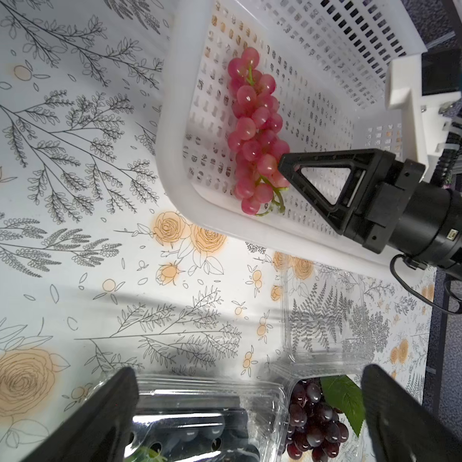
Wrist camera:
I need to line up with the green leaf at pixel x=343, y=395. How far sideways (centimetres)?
11.9 centimetres to the right
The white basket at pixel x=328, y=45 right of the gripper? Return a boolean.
True
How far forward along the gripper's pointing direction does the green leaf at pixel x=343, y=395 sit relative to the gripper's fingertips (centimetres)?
About 13.5 centimetres
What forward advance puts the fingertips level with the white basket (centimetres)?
About 29.8 centimetres
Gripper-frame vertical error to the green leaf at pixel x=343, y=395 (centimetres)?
22.4 centimetres down
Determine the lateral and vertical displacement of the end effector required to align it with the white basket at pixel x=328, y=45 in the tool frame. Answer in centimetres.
9.6 centimetres to the right and 13.0 centimetres up
